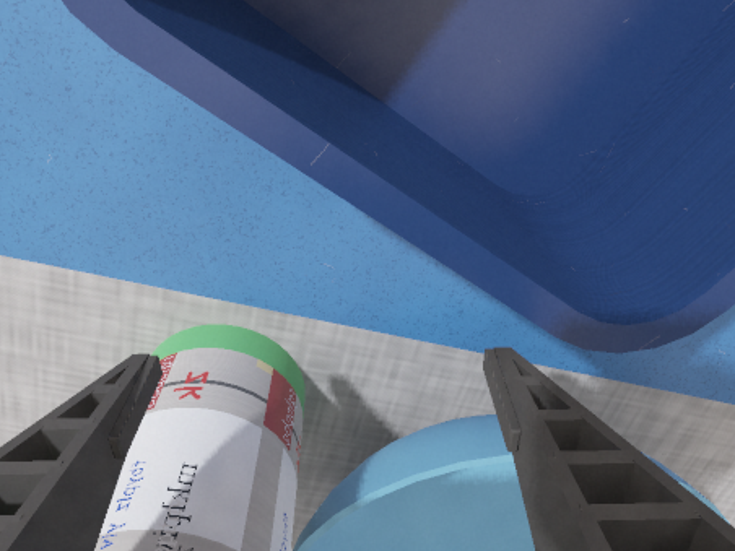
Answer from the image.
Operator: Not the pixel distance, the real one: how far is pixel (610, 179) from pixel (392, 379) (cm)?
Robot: 11.1 centimeters.
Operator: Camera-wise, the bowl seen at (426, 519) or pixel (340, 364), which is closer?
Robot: Pixel (340, 364).
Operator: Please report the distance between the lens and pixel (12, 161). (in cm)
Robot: 18.2 centimeters.
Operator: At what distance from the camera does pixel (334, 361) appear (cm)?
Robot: 22.5 centimeters.
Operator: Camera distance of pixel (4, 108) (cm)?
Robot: 17.4 centimeters.
